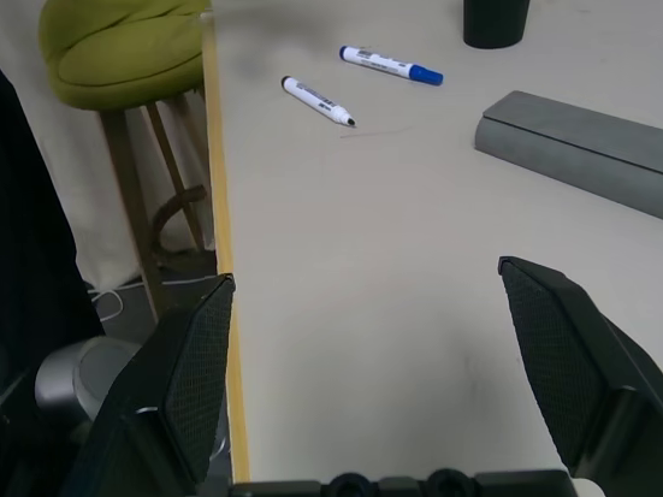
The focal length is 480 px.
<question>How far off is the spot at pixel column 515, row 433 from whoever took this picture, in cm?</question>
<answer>19.9</answer>
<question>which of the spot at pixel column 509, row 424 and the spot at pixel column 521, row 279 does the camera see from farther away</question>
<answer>spot at pixel column 509, row 424</answer>
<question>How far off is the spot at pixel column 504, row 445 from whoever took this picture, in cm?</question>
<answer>19.6</answer>
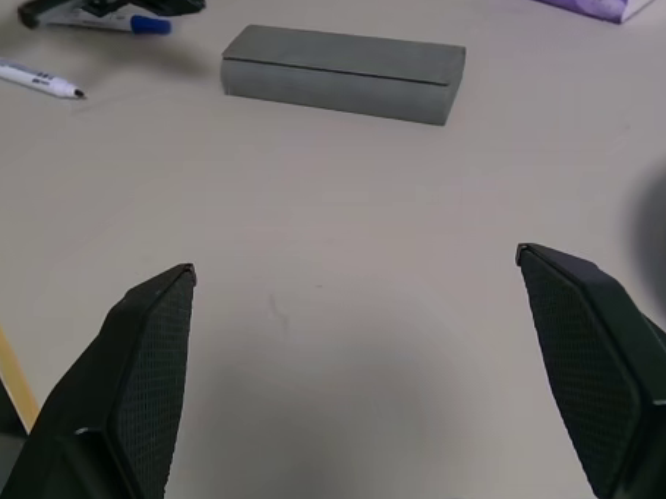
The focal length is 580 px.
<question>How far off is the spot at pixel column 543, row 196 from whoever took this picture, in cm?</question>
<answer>31.3</answer>
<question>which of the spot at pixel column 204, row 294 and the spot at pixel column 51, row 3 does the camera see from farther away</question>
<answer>spot at pixel column 51, row 3</answer>
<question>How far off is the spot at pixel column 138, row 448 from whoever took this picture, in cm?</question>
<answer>8.8</answer>
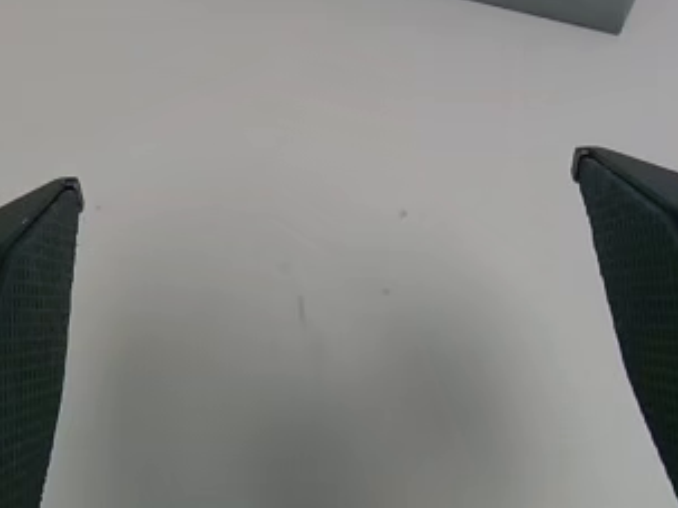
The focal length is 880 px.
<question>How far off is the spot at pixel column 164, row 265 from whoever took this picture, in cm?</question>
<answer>26.0</answer>
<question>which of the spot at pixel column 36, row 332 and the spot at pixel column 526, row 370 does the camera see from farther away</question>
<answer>spot at pixel column 526, row 370</answer>
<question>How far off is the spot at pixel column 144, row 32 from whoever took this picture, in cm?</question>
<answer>33.3</answer>
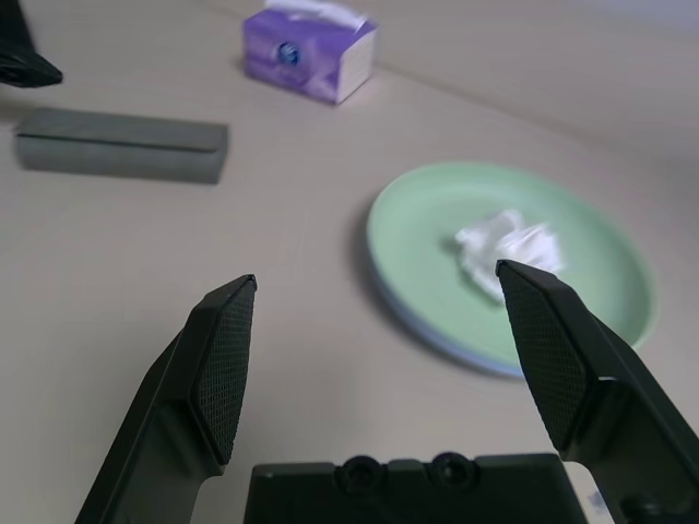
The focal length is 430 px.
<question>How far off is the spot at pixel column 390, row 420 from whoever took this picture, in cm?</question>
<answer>23.5</answer>
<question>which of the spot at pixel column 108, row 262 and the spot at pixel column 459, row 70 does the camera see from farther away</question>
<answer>spot at pixel column 459, row 70</answer>
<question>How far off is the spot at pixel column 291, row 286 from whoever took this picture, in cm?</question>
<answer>29.3</answer>
